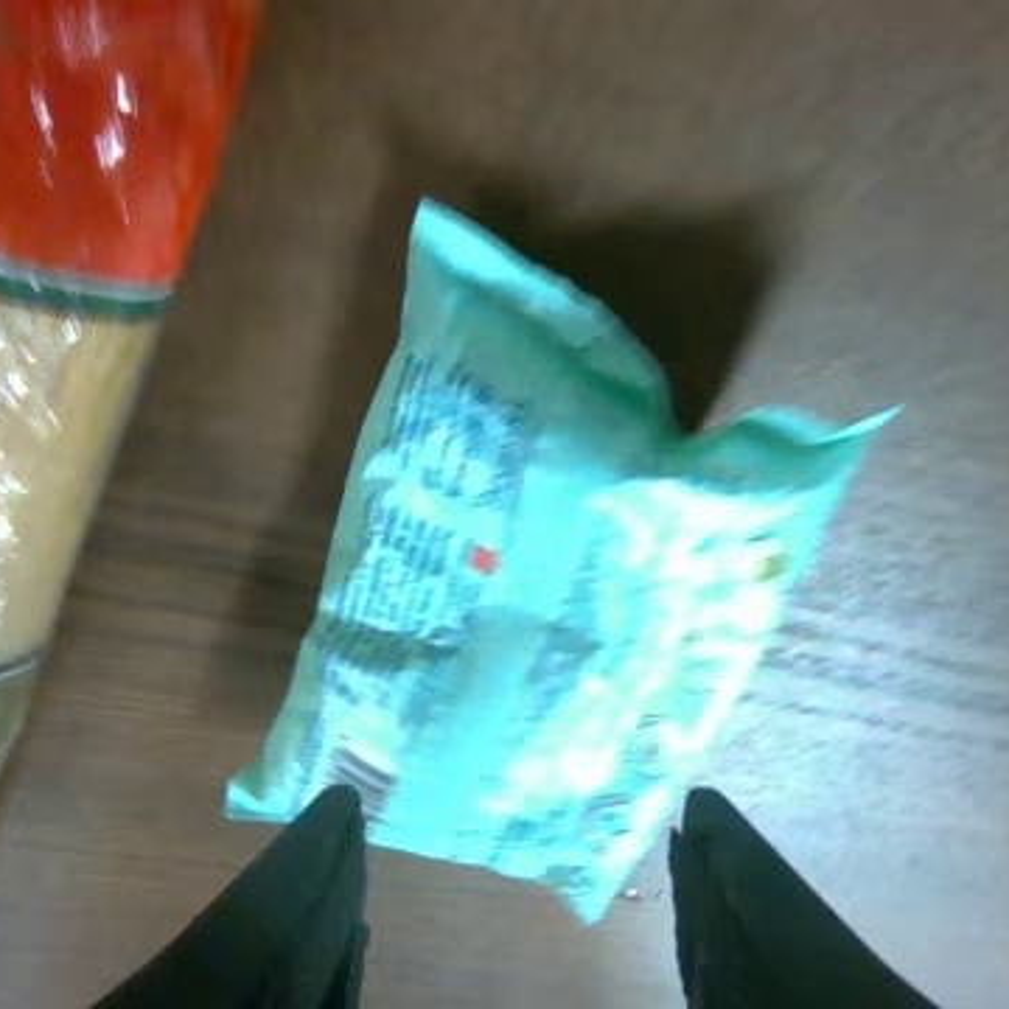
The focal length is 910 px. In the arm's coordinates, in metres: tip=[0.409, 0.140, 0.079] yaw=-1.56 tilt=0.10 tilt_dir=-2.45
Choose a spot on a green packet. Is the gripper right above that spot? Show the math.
Green packet: pixel (575, 547)
Spot straight below the gripper: (496, 575)
Offset right in the image ≈ 0.012 m
Offset up in the image ≈ 0.005 m
Image right, in the arm's axes = (cos(yaw), sin(yaw)) = (cos(-1.56), sin(-1.56)) = (0.011, -1.000)
Image up, in the arm's axes = (-sin(yaw), cos(yaw)) = (1.000, 0.011)
Move = offset right · image right + offset up · image up = 0.012 · (0.011, -1.000) + 0.005 · (1.000, 0.011) = (0.005, -0.012) m
Target = tip + move = (0.409, 0.140) + (0.005, -0.012) = (0.414, 0.128) m
Distance to move = √(0.005² + (-0.012)²) = 0.013 m
Lined up (within 0.02 m)? 0.013 < 0.02, so yes
